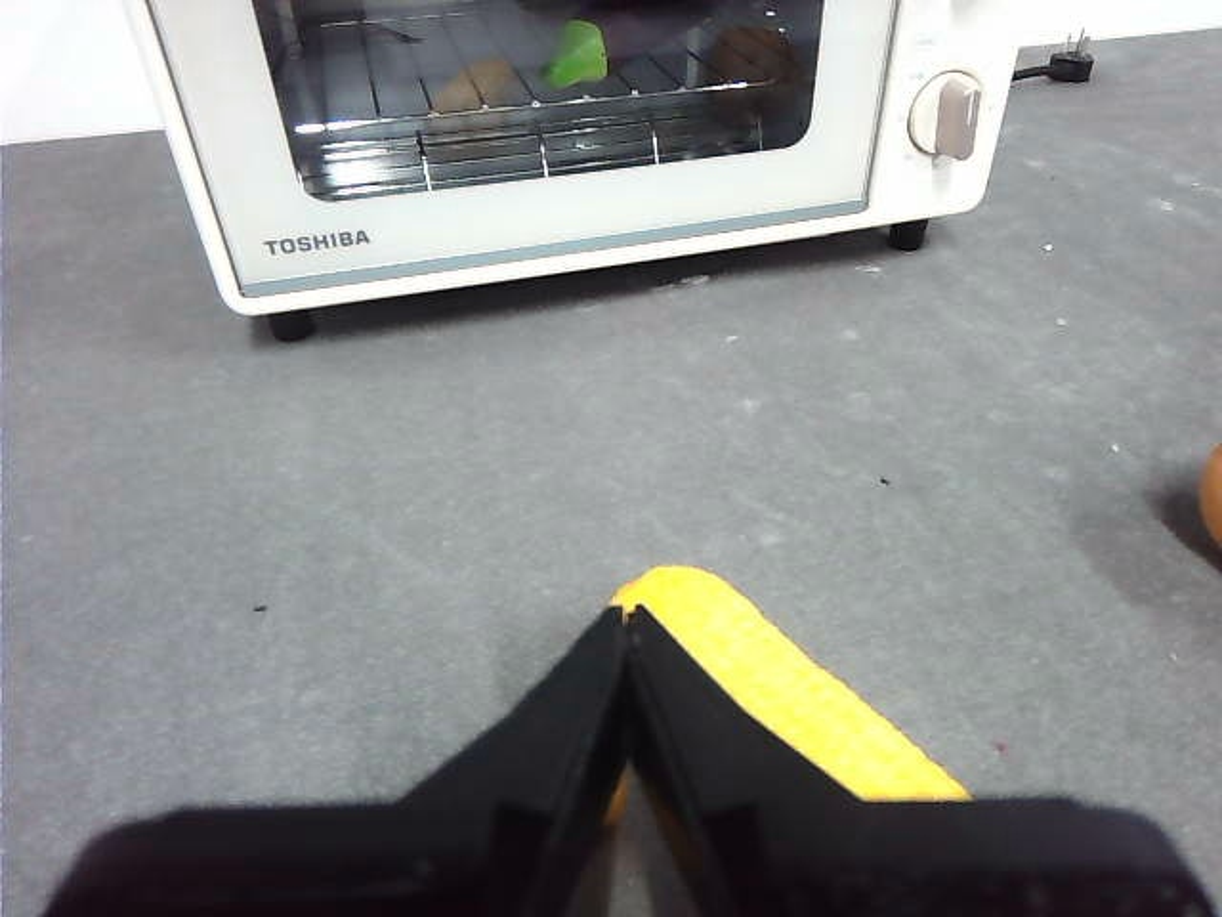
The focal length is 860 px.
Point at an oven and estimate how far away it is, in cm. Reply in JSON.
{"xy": [571, 199], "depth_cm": 38.3}
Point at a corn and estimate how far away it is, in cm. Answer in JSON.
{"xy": [783, 686], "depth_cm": 18.3}
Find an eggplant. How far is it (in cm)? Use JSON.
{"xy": [575, 54], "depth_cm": 35.1}
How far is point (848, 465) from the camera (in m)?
0.325
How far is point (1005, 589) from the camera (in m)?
0.275
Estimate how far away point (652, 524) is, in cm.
30.2
